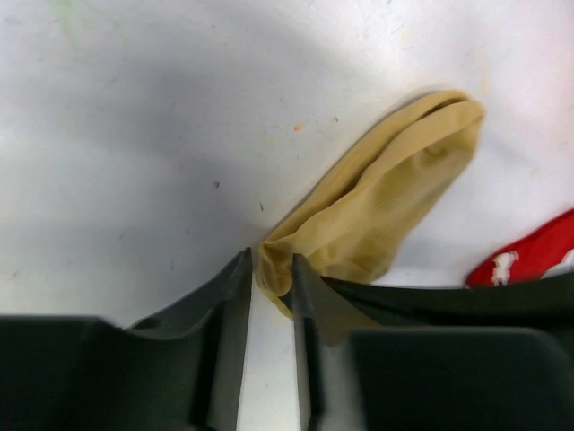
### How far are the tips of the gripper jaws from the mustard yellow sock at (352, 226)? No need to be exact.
52 mm

